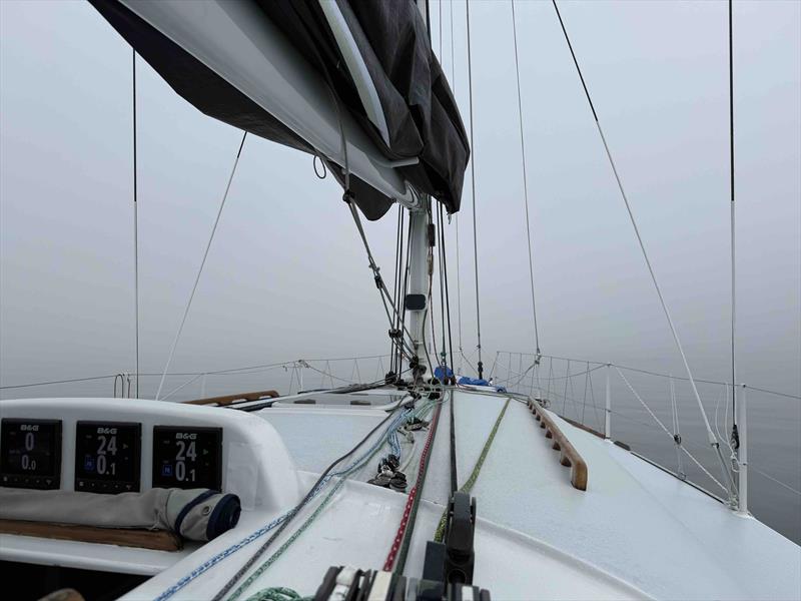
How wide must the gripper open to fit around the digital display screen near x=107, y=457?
~0.11 m.

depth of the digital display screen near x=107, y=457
~0.78 m.

